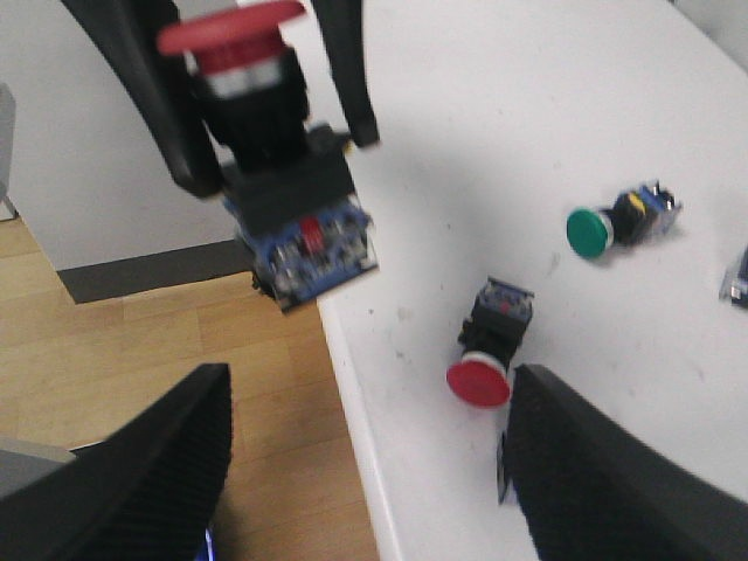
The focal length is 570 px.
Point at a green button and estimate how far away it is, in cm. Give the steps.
Location: (588, 228)
Opposite edges: (589, 209), (589, 257)
Size in the image = 257 - 209 = 48 px
True size: about 3.5 cm
Depth = focal length * true size / size in the image = 570 * 3.5 / 48 = 41.6 cm
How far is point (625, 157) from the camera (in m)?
0.504
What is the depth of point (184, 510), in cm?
9.0
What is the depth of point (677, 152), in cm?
50.9
